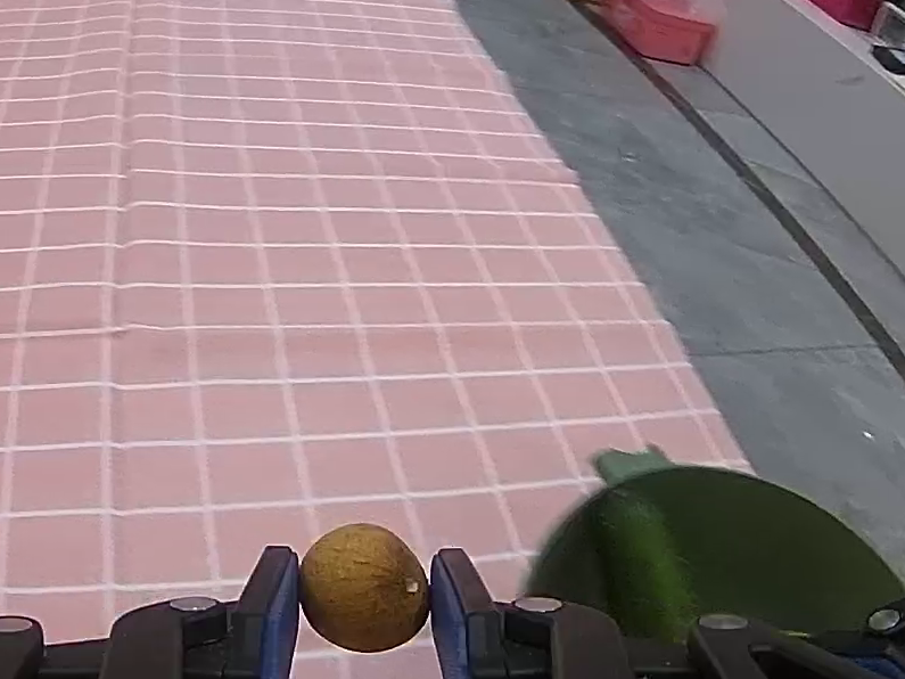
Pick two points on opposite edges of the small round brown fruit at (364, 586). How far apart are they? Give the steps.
True size ≈ 2.3 cm
Edges: (364, 523), (364, 652)
Apparent size = 652 - 523 = 129 px
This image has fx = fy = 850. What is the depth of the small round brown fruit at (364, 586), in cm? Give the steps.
Distance from the camera = focal length · true size / apparent size = 850 · 2.3 / 129 = 15.2 cm
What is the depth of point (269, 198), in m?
0.560
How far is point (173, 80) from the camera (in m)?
0.656
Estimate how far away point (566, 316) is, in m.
0.526
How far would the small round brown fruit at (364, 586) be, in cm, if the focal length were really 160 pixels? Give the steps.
Distance from the camera = focal length · true size / apparent size = 160 · 2.3 / 129 = 2.9 cm
